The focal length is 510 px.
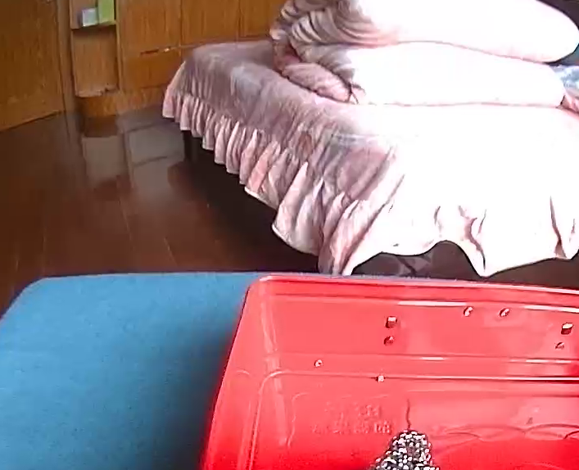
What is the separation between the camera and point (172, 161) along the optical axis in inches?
91.94

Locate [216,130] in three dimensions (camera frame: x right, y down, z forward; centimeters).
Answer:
(-23.9, -33.9, 158.8)

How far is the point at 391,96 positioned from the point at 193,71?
3.822 ft

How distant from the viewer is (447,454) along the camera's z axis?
0.743 ft

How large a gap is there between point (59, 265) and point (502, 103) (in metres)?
1.371

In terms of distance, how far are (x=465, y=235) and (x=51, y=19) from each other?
3.349 m

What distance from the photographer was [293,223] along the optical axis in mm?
1045

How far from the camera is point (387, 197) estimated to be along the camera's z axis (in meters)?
0.833

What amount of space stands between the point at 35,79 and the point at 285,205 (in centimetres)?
300.7

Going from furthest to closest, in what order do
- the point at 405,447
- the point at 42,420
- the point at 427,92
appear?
the point at 427,92 > the point at 42,420 > the point at 405,447

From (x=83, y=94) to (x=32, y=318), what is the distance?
3.242 meters

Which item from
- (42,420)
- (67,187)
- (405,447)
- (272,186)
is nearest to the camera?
(405,447)

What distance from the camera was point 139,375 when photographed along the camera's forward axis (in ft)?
0.952

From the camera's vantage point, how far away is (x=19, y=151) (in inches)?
108.96

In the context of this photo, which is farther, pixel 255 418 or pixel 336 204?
pixel 336 204

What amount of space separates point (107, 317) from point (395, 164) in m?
0.601

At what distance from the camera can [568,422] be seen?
23.6cm

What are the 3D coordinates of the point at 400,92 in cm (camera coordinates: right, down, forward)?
(21.5, -30.7, 101.3)

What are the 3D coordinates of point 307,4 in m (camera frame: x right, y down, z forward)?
(0.014, -0.571, 1.149)

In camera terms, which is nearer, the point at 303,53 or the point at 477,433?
the point at 477,433

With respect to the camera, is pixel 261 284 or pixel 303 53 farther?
pixel 303 53

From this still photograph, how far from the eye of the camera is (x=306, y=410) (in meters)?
0.259

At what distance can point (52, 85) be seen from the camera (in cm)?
324.4
